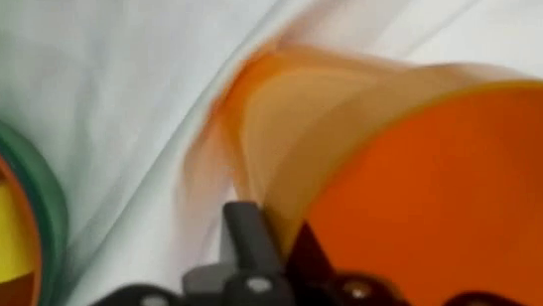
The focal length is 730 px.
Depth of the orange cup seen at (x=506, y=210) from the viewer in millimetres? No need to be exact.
202 millimetres.
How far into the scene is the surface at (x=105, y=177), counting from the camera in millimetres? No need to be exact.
309 millimetres.
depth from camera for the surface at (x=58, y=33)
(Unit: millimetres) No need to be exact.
304 millimetres.
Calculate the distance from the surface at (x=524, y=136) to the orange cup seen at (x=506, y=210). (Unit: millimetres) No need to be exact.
21 millimetres.
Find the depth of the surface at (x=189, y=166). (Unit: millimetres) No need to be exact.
304 millimetres.
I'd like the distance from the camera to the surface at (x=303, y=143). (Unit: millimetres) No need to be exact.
164 millimetres.
